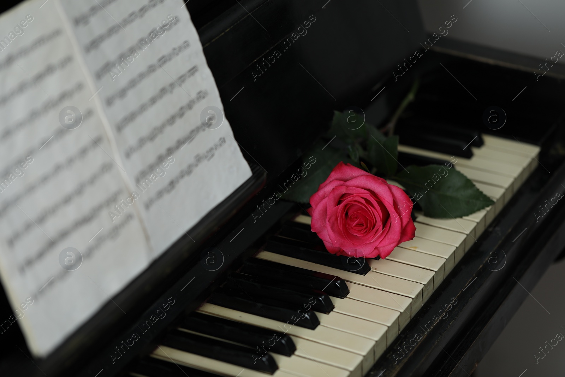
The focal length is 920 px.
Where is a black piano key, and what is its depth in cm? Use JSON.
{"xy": [238, 333], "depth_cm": 63.9}
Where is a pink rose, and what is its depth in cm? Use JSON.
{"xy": [360, 213], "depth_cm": 68.2}
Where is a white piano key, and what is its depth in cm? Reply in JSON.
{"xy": [357, 278], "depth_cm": 68.2}
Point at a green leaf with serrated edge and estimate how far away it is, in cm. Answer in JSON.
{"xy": [442, 191], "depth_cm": 74.1}
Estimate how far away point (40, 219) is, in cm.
52.2
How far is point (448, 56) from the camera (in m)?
0.86
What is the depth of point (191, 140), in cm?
58.8
